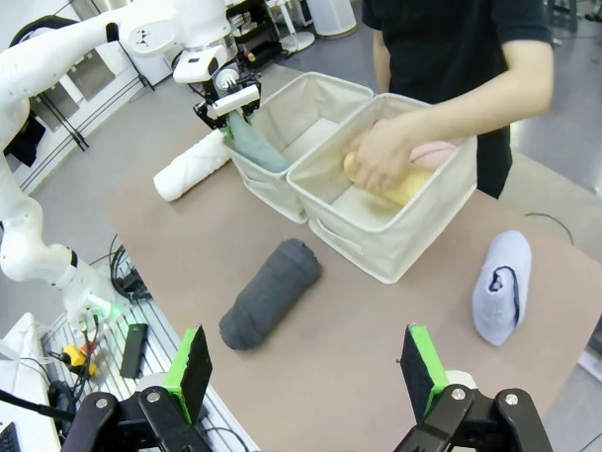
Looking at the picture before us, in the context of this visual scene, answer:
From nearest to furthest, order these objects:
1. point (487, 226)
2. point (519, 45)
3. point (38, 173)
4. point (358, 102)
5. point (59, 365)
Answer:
point (519, 45), point (487, 226), point (358, 102), point (59, 365), point (38, 173)

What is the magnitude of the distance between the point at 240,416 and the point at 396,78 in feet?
2.536

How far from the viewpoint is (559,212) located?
1422 mm

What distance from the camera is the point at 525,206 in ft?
4.942

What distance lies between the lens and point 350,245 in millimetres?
572

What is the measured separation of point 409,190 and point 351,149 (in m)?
0.125

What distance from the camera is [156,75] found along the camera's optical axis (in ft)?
12.089

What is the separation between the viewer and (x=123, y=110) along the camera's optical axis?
365.9 centimetres

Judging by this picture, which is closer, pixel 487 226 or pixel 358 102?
pixel 487 226

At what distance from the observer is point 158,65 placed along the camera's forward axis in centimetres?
363.3

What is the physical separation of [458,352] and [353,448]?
0.689 ft

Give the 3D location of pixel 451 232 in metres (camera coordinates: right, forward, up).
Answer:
(0.265, 0.597, -0.011)

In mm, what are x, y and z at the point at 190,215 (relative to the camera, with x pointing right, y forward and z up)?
(-266, 838, 27)

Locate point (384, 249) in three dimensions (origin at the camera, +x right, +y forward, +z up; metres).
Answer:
(0.120, 0.511, -0.034)

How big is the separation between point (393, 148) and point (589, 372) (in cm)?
131.8

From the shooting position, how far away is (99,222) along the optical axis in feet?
8.290

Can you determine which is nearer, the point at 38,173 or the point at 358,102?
the point at 358,102

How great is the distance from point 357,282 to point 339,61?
2637 mm

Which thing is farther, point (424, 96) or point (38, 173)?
point (38, 173)

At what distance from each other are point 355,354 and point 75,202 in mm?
3231

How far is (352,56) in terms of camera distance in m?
2.784

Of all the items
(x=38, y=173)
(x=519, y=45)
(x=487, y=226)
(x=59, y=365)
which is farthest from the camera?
(x=38, y=173)

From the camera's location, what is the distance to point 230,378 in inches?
22.37
